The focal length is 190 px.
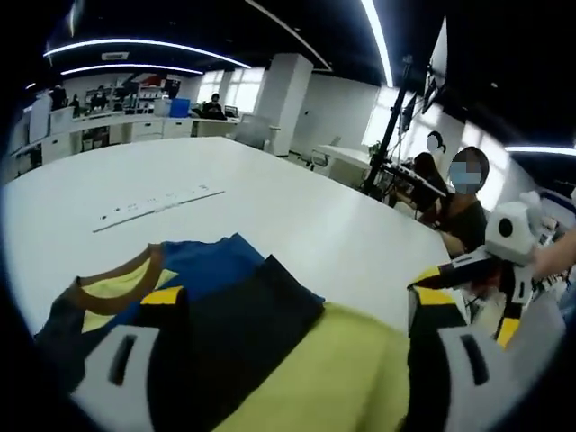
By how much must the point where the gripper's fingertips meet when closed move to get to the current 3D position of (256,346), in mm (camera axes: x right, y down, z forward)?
(-33, 67, 9)

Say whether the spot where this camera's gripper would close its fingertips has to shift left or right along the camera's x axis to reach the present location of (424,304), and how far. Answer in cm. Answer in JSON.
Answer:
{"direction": "right", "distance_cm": 7.2}

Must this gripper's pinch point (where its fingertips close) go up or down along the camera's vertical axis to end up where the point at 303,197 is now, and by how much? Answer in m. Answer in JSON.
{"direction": "up", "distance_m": 0.087}

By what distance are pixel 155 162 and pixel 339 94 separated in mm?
4708

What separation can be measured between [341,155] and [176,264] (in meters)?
2.058

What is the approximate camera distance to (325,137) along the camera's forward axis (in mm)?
4401

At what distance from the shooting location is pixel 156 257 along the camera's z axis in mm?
174

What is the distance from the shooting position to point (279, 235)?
0.992 ft

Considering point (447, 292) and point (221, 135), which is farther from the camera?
point (221, 135)

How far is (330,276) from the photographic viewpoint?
9.76 inches

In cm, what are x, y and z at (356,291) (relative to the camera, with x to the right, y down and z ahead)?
(8.3, 10.7, 23.4)

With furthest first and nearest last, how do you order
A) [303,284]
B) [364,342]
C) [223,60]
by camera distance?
[223,60], [303,284], [364,342]

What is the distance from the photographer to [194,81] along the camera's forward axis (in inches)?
198.41

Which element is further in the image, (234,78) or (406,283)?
(234,78)

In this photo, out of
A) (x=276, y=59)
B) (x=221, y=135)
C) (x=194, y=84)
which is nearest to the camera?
(x=221, y=135)

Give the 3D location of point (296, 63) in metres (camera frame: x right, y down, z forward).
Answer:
(0.006, -3.145, 3.099)

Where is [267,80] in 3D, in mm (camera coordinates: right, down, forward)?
(-646, -2986, 3511)

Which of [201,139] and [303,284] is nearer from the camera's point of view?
[303,284]

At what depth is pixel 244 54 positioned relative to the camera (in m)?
3.539

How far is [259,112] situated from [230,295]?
175.04 inches

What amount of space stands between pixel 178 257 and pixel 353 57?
4.403m

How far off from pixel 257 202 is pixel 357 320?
0.288m

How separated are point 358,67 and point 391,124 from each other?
12.751 feet

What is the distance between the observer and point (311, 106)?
4311mm

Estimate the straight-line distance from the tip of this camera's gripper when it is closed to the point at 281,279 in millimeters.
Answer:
81

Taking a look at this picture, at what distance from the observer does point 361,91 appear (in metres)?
3.692

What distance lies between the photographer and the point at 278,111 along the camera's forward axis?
3.630m
